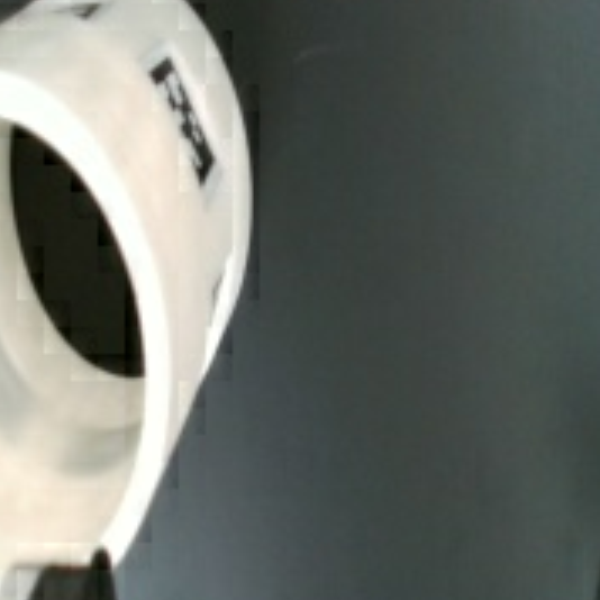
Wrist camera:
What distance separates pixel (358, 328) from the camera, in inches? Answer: 8.3
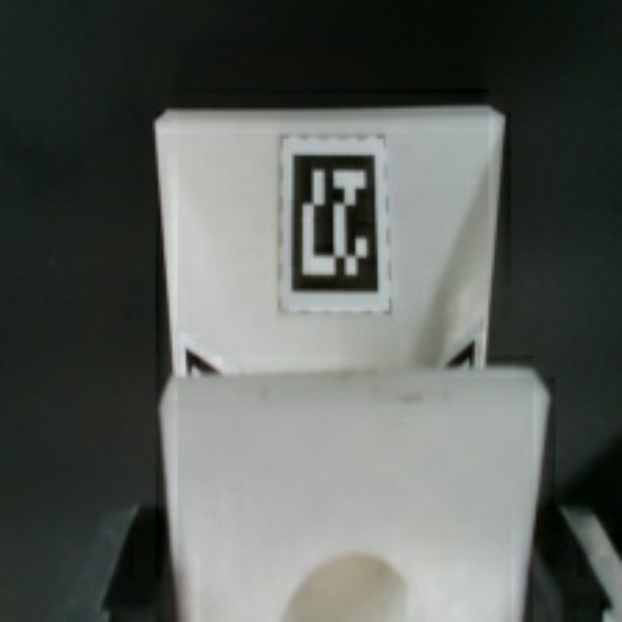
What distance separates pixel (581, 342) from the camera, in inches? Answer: 5.3
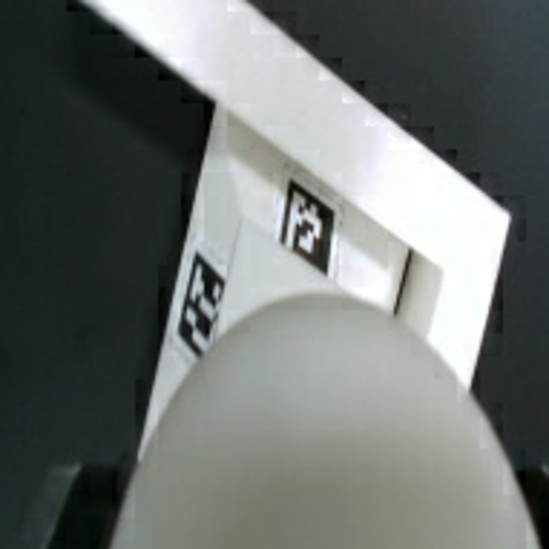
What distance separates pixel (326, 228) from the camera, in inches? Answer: 7.0
